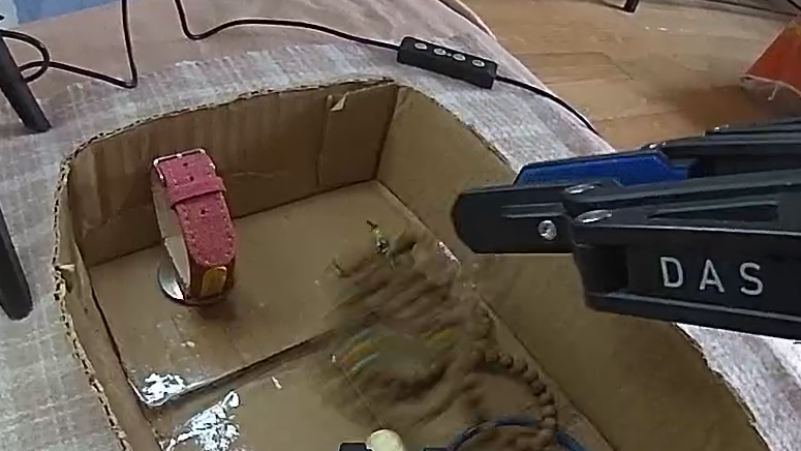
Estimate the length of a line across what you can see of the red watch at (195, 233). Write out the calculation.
Real span ≈ 5.9 cm
Endpoints: (188, 150), (201, 305)
Span in the image = √((201 - 188)² + (305 - 150)²) = 156 px
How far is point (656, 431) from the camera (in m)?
0.229
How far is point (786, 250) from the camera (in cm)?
8.5
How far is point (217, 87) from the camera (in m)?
0.358
